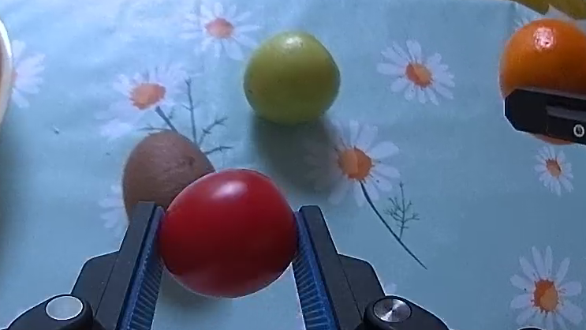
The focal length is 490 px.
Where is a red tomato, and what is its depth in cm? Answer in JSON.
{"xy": [228, 231], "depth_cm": 10.6}
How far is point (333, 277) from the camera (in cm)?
8.6
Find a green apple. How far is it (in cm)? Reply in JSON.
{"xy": [292, 77], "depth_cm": 26.8}
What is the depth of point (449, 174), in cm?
28.9
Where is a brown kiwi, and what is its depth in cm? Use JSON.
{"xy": [158, 167], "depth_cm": 23.3}
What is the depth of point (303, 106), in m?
0.272
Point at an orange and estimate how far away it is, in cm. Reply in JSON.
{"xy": [553, 56], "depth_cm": 17.3}
